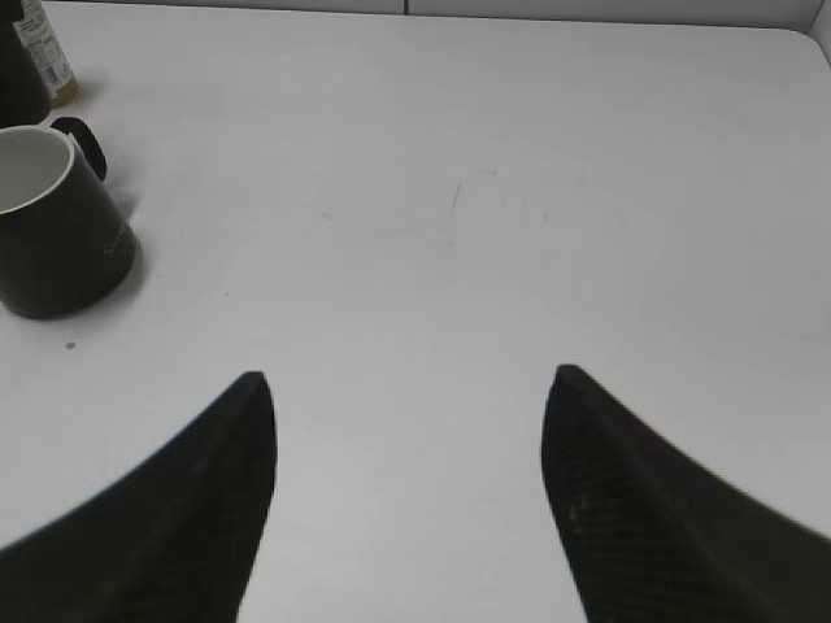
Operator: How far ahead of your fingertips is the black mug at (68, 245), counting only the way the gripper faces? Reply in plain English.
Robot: Counting only the direction the gripper points, the black mug at (68, 245) is ahead of the jaw tips by 259 millimeters.
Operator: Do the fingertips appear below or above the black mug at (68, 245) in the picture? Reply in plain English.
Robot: The fingertips appear below the black mug at (68, 245) in the picture.
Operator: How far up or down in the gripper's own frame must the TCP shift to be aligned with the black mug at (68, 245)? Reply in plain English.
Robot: For the arm to point straight at the black mug at (68, 245), its up/down shift in the end effector's frame is 60 millimeters down.
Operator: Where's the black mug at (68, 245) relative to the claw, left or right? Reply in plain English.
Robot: With the gripper as reference, the black mug at (68, 245) sits to the left.
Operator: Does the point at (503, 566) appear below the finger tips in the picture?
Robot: Yes.
